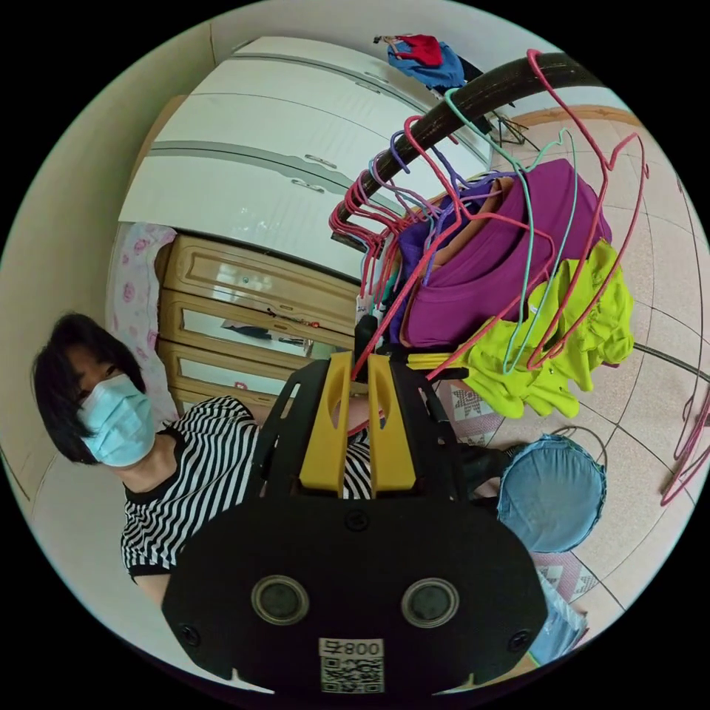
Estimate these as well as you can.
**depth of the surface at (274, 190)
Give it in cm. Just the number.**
135

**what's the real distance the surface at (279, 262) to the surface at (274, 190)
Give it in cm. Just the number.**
68

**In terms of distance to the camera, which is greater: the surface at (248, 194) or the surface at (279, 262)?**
surface at (279, 262)

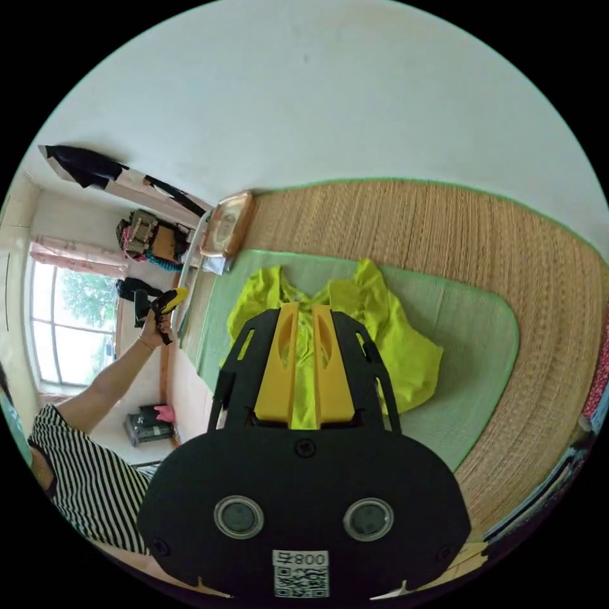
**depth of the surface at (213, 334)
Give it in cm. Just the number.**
86

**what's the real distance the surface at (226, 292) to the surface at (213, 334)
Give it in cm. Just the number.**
23

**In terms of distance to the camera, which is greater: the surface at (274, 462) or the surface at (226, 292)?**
surface at (226, 292)

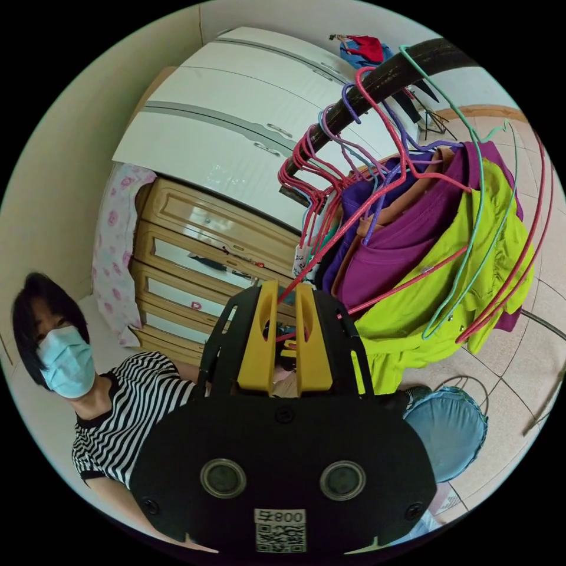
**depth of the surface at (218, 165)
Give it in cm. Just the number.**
136

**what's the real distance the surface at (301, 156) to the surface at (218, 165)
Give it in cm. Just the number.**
157

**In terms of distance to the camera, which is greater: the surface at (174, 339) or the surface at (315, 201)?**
surface at (174, 339)

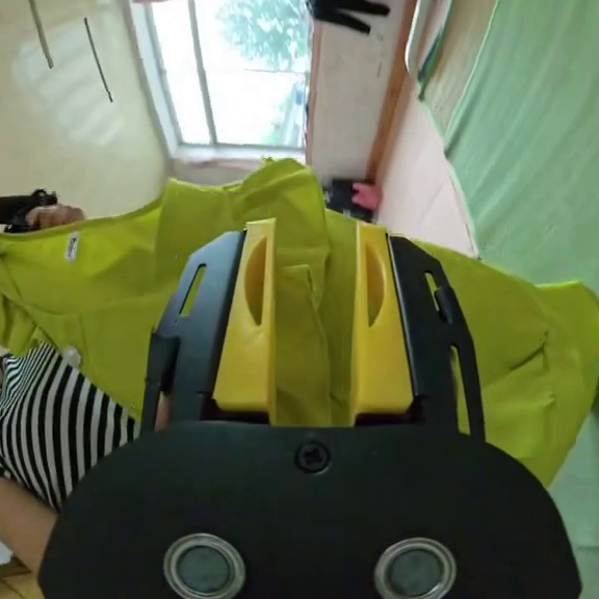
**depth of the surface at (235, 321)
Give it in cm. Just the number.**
8

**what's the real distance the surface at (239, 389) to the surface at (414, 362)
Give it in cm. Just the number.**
4

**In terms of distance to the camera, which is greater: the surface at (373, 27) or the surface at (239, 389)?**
surface at (373, 27)

